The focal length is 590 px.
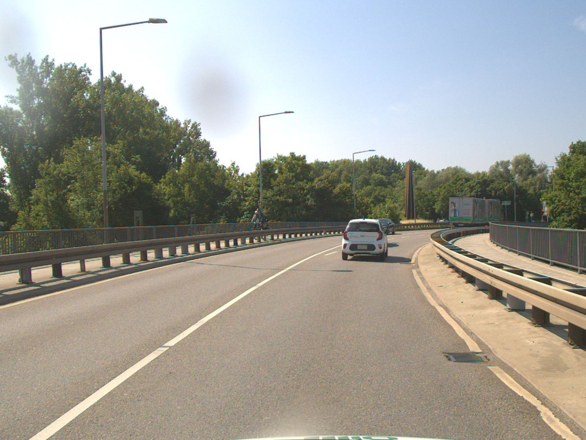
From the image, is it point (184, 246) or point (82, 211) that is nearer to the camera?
point (184, 246)

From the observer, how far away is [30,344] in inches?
278

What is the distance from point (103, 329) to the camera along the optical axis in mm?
8089

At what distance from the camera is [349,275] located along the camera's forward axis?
15562 mm

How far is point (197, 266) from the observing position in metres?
18.2

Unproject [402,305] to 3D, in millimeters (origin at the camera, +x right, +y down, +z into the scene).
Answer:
(1974, 1470, 10570)

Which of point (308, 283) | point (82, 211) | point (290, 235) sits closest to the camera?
point (308, 283)

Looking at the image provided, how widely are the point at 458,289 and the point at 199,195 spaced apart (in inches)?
2627

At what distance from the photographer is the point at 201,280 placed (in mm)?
14226

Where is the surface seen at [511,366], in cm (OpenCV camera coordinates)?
(224, 143, 598)

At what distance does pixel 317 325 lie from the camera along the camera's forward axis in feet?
27.4

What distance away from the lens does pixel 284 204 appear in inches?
2608

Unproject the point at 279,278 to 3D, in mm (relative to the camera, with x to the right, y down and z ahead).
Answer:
(-319, 1386, 14704)

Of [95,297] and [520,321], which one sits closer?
[520,321]

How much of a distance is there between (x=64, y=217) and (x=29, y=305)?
56387 millimetres

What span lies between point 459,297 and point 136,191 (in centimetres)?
6915

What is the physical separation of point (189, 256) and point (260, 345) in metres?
14.4

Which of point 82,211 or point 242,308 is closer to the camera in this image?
point 242,308

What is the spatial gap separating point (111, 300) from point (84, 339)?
11.3ft

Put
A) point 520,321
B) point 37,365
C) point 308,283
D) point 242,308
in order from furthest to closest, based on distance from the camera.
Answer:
point 308,283
point 242,308
point 520,321
point 37,365

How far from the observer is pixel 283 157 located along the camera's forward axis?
69.9 meters

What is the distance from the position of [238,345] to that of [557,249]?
453 inches

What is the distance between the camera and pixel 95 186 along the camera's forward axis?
66.0 metres
